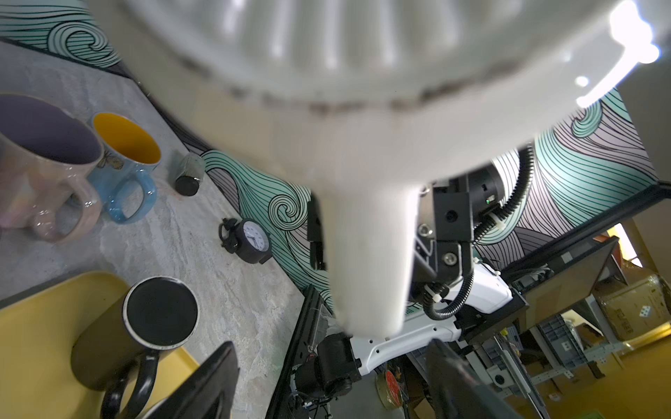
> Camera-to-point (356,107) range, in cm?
3.1
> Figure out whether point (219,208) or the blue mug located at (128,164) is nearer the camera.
blue mug located at (128,164)
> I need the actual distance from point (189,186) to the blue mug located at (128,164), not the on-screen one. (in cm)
20.8
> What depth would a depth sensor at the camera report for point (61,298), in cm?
26.5
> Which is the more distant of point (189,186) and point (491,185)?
point (189,186)
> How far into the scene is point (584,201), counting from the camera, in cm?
63.0
